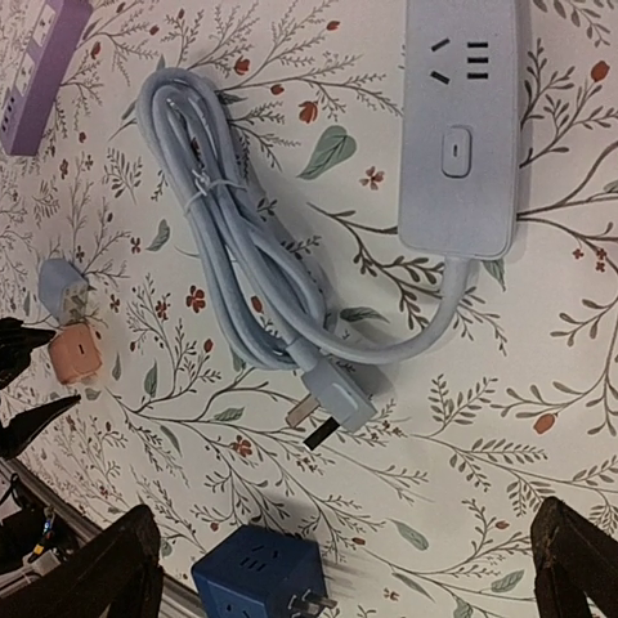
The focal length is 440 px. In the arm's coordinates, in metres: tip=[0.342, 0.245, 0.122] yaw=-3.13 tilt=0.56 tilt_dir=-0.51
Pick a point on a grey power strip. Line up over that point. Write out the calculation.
Grey power strip: at (460, 147)
Where the gripper would land: (462, 384)
Offset right in the image: about 0.004 m
Offset up in the image: about 0.099 m
Image right, in the arm's axes = (cos(yaw), sin(yaw)) = (cos(-3.13), sin(-3.13)) = (-1.000, -0.012)
Image up, in the arm's axes = (-sin(yaw), cos(yaw)) = (0.012, -1.000)
Move = offset right * image right + offset up * image up = 0.004 * (-1.000, -0.012) + 0.099 * (0.012, -1.000) = (-0.003, -0.099) m
New position = tip + move = (0.342, 0.245) + (-0.003, -0.099) = (0.339, 0.146) m
Distance to move = sqrt((-0.003)^2 + (-0.099)^2) = 0.099 m
Already lined up (within 0.02 m)? 0.099 >= 0.02, so no
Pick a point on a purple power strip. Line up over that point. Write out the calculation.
Purple power strip: at (62, 19)
Where the gripper would land: (462, 384)
Offset right in the image: about -0.303 m
Offset up in the image: about 0.266 m
Image right, in the arm's axes = (cos(yaw), sin(yaw)) = (cos(-3.13), sin(-3.13)) = (-1.000, -0.012)
Image up, in the arm's axes = (-sin(yaw), cos(yaw)) = (0.012, -1.000)
Move = offset right * image right + offset up * image up = -0.303 * (-1.000, -0.012) + 0.266 * (0.012, -1.000) = (0.306, -0.262) m
New position = tip + move = (0.342, 0.245) + (0.306, -0.262) = (0.648, -0.017) m
Distance to move = sqrt(0.306^2 + (-0.262)^2) = 0.403 m
Already lined up (within 0.02 m)? 0.403 >= 0.02, so no
